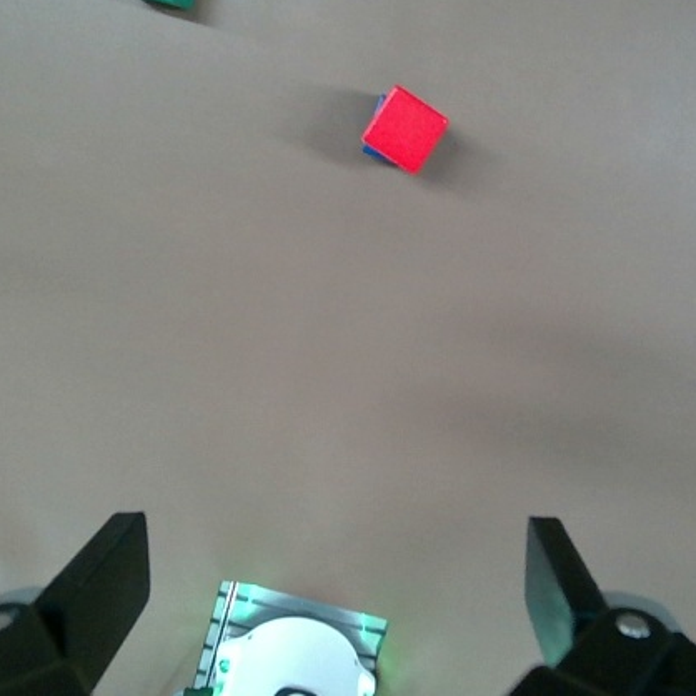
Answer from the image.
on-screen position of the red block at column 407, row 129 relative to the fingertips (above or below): above
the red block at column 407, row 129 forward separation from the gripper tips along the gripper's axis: 14 in
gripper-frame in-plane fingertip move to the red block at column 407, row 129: 1 in to the right, 6 in up
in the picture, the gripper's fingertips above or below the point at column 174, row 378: below
